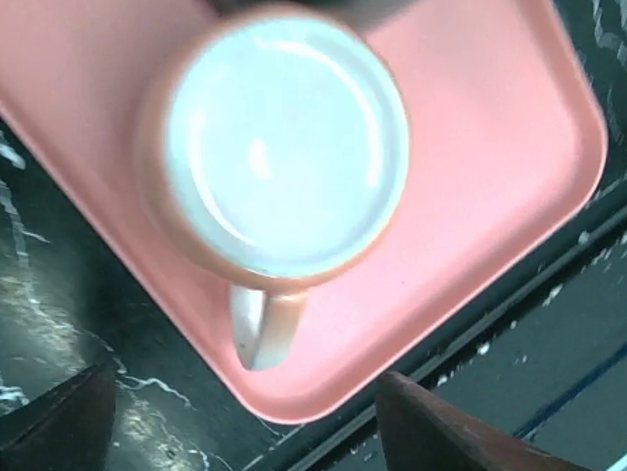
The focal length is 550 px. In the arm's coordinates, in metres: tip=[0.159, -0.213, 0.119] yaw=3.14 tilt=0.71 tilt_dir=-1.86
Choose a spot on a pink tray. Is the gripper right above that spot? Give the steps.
Pink tray: pixel (64, 45)
Spot straight below the gripper: (197, 308)
Gap right in the picture ≈ -0.051 m
Gap up in the picture ≈ 0.107 m
Picture right, in the arm's axes = (cos(yaw), sin(yaw)) = (cos(3.14), sin(3.14)) = (-1.000, 0.002)
Picture up, in the arm's axes = (-sin(yaw), cos(yaw)) = (-0.002, -1.000)
Move = gap right · picture right + gap up · picture up = -0.051 · (-1.000, 0.002) + 0.107 · (-0.002, -1.000) = (0.051, -0.107) m
New position = tip + move = (0.159, -0.213) + (0.051, -0.107) = (0.210, -0.320) m
Length of the move = √(0.051² + (-0.107)²) = 0.119 m
Lined up (within 0.02 m)? 0.119 ≥ 0.02, so no
